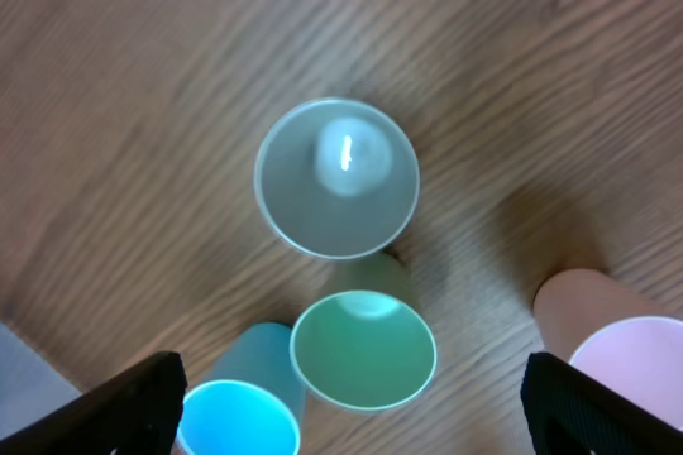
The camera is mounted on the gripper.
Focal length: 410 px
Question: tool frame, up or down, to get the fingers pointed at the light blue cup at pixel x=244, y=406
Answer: down

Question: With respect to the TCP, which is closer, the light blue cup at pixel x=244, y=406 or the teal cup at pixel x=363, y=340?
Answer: teal cup

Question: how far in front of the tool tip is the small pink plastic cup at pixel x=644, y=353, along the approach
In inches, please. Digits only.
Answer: 4.1

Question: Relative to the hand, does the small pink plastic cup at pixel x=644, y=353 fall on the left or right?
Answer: right

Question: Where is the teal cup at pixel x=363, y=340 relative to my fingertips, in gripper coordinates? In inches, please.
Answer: right 0.4; down 4.5; forward 5.8

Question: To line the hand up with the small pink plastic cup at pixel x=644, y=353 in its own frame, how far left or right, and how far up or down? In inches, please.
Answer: right 6.4; down 3.3

